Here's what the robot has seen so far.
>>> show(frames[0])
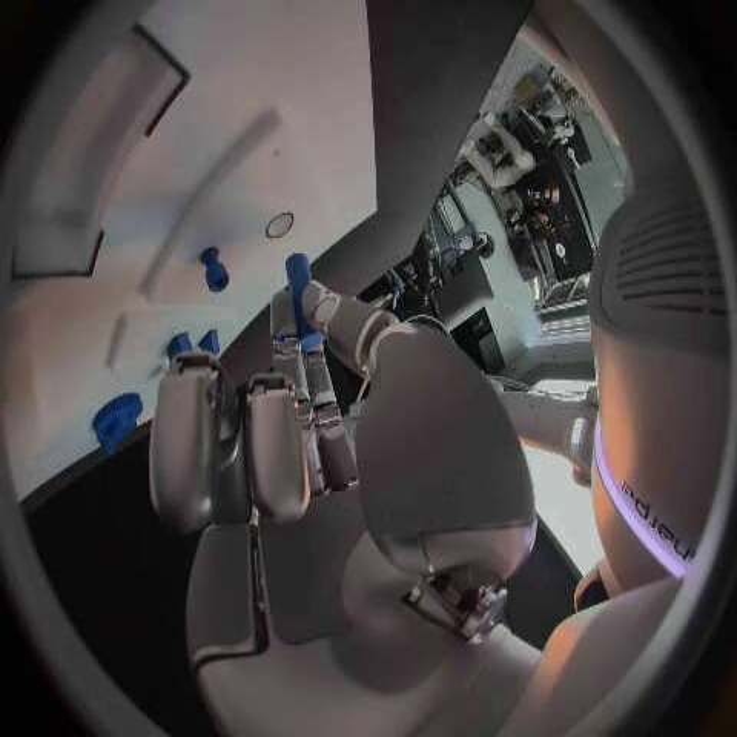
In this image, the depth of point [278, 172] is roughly 9.0cm.
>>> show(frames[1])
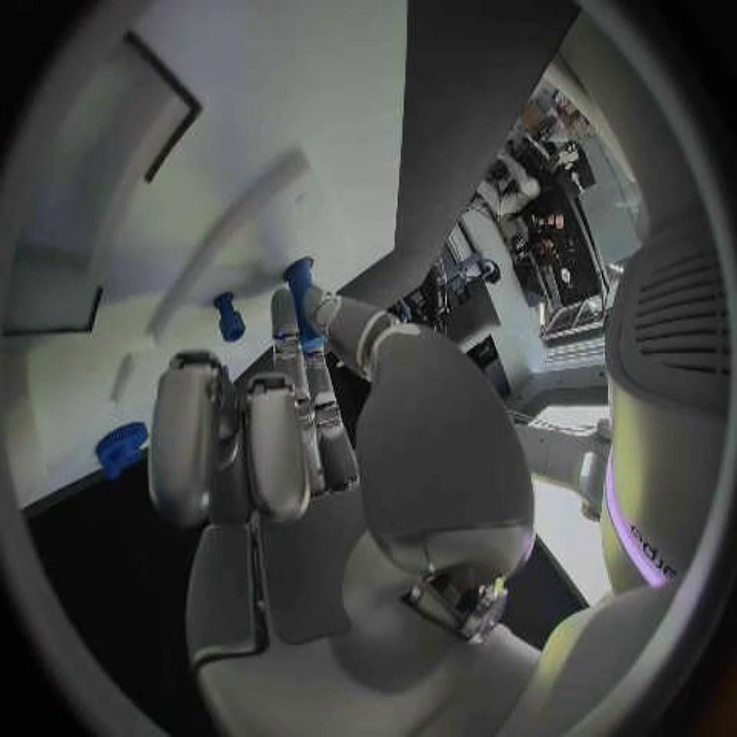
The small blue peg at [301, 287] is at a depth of 11.9cm.
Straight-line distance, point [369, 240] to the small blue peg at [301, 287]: 8.1cm.
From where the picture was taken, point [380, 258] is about 22.1cm away.
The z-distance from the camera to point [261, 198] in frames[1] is 6.9cm.
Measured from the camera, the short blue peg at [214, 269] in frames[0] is 9.4cm away.
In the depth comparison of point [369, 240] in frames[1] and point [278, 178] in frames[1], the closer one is point [278, 178] in frames[1].
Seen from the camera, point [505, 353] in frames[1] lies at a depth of 275.6cm.
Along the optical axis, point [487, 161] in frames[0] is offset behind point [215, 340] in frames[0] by 138.8cm.
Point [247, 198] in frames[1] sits 6.4cm from the camera.
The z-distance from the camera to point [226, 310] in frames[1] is 9.5cm.
